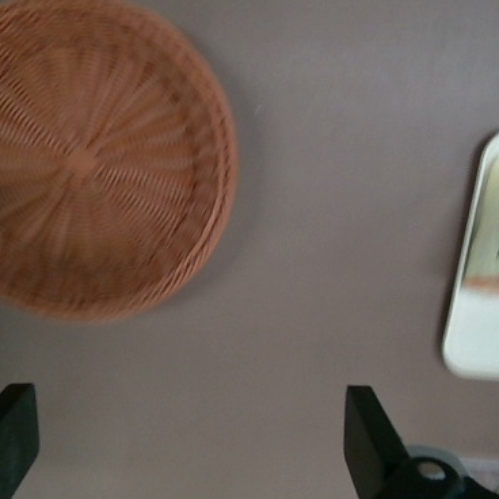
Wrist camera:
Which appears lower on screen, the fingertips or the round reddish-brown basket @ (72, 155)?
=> The fingertips are lower in the photo.
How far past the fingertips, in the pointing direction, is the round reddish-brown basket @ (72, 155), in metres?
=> Looks like 0.364 metres.
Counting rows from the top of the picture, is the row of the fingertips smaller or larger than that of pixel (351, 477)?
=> The row number is smaller for the fingertips.
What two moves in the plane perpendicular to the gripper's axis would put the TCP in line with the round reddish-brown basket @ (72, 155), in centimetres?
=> The gripper should go 14.3 centimetres to the left and 6.1 centimetres up.
